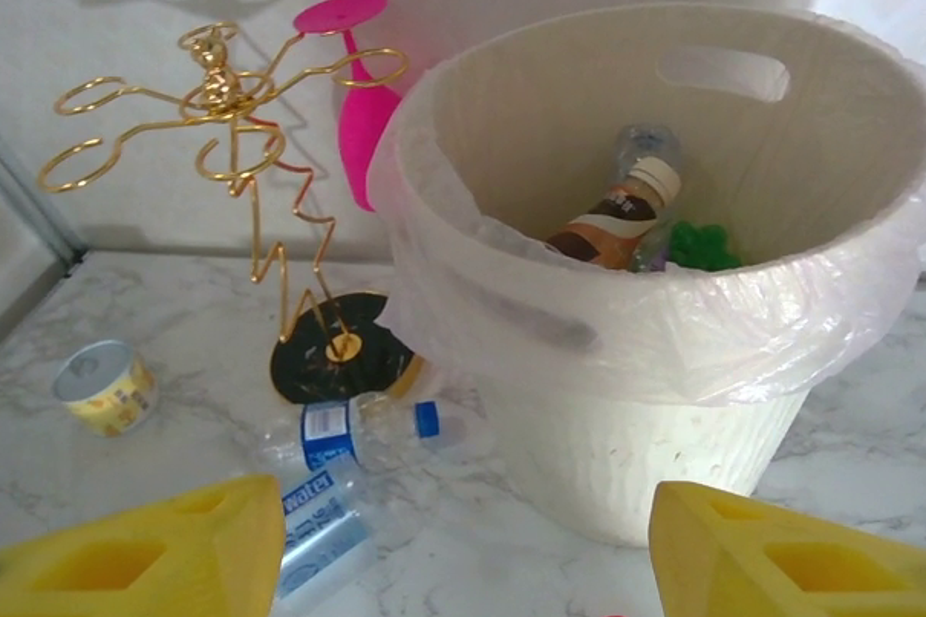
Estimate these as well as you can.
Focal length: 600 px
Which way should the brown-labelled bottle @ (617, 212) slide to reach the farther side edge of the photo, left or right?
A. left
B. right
A.
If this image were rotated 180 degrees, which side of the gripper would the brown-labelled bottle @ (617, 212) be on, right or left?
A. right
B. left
B.
